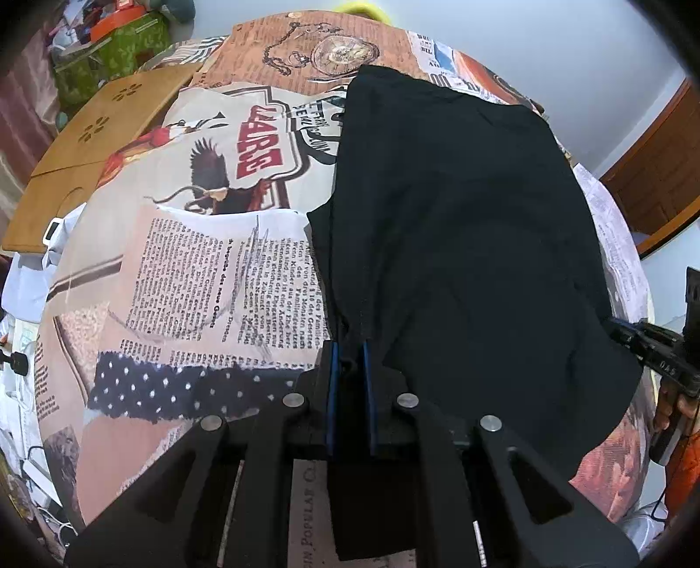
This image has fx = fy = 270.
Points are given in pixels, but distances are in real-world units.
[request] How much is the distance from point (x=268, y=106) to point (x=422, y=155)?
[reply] 26.5 centimetres
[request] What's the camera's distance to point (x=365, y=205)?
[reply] 16.0 centimetres
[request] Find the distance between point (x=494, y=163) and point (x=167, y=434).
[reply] 31.7 centimetres
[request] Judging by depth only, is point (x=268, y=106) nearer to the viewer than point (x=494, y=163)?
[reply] No
